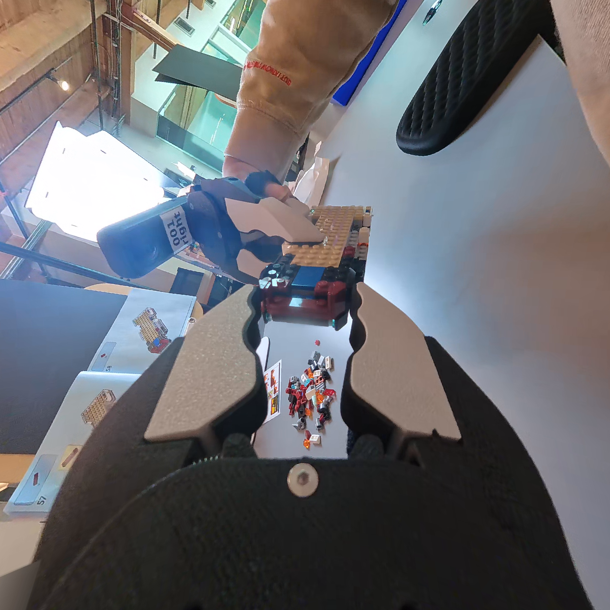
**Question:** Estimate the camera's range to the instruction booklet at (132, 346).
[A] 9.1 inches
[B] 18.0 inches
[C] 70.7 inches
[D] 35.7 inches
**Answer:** [B]

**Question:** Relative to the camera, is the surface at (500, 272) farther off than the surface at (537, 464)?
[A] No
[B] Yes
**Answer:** [B]

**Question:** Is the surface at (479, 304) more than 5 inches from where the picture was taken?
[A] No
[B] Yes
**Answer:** [B]

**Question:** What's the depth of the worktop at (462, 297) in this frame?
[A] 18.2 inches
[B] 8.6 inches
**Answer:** [B]

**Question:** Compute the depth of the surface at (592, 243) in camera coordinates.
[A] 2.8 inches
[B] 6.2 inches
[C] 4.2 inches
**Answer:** [B]

